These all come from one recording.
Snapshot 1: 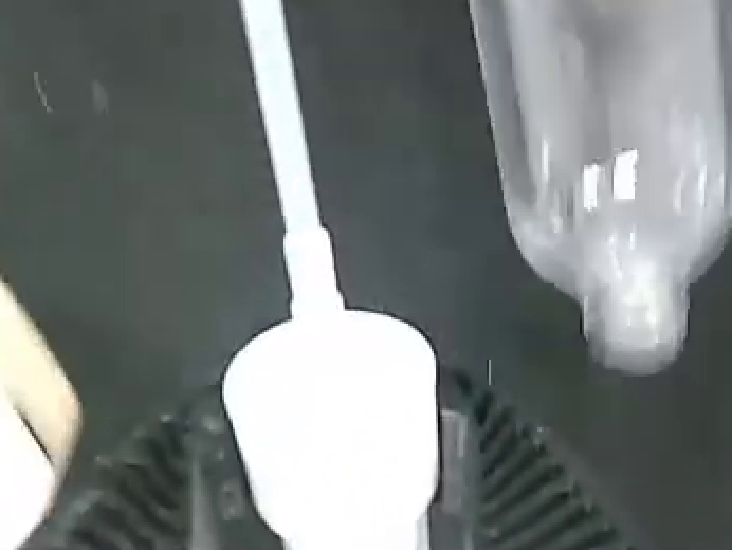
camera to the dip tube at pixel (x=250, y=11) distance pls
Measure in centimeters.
17.9
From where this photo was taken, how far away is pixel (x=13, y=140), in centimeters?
18.3
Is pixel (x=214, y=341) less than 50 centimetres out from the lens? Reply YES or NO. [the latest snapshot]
YES
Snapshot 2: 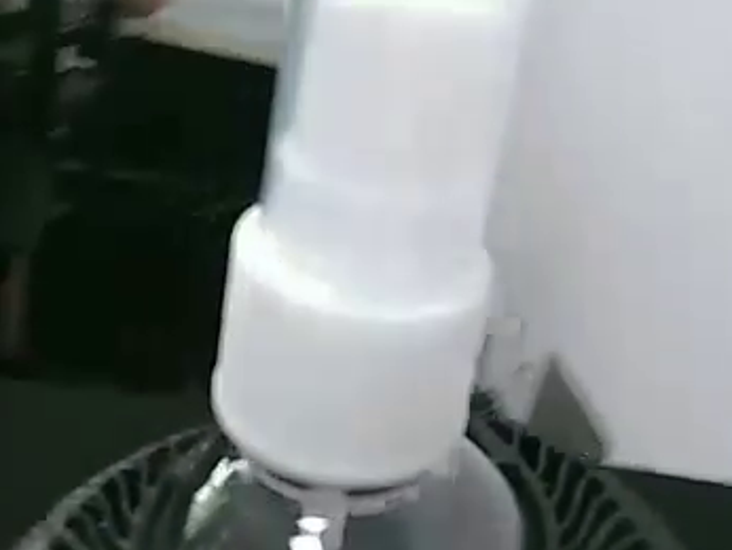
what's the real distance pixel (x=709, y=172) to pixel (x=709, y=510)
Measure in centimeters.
52.2
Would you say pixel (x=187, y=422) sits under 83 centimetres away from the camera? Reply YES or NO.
YES
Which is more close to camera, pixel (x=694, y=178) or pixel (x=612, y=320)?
pixel (x=694, y=178)
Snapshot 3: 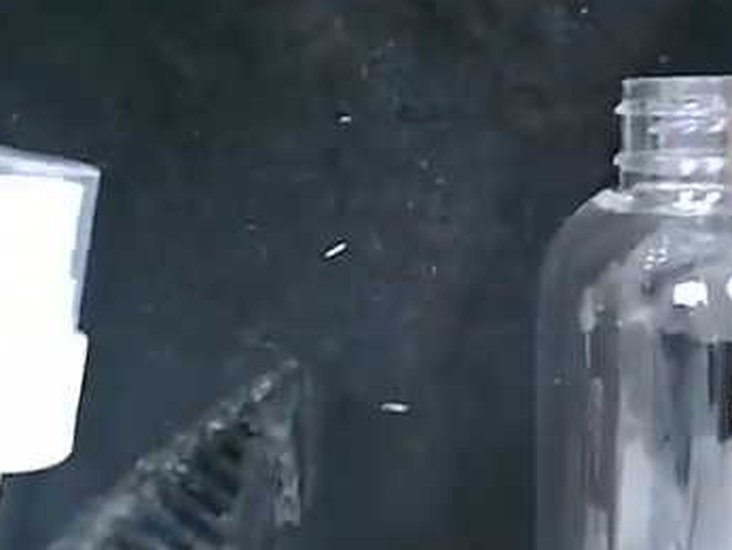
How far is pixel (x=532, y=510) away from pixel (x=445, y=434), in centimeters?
2.3
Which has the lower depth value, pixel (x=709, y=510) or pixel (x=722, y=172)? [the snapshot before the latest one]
pixel (x=709, y=510)
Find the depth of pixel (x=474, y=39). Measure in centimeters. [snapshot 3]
15.5
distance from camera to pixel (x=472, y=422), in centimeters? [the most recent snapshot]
16.8
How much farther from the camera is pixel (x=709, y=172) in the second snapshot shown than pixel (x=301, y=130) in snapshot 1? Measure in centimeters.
70.8
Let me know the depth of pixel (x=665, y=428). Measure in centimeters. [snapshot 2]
96.1
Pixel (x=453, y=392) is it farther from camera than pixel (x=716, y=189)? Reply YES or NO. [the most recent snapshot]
YES
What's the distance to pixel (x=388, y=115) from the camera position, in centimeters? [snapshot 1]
19.0
